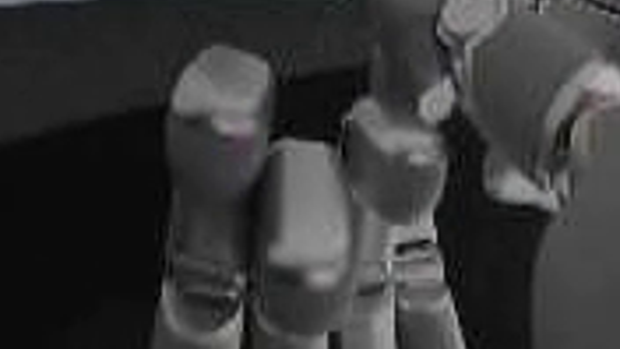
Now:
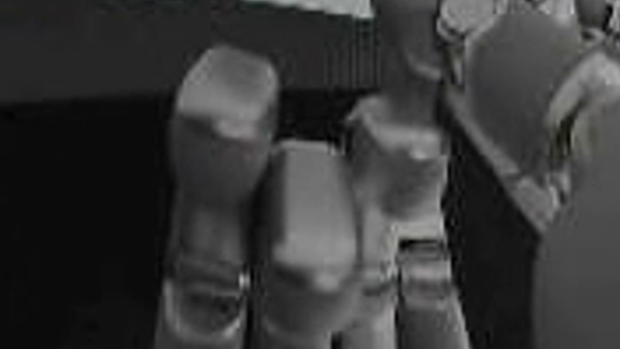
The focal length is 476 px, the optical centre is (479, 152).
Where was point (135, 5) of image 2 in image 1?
[98, 20]
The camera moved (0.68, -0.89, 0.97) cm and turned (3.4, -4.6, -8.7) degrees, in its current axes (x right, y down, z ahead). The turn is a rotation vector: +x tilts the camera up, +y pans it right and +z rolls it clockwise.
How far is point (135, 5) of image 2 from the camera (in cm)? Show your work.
In image 1: (98, 20)
Lens distortion: too large to triangulate
Estimated depth ~ 19.6 cm
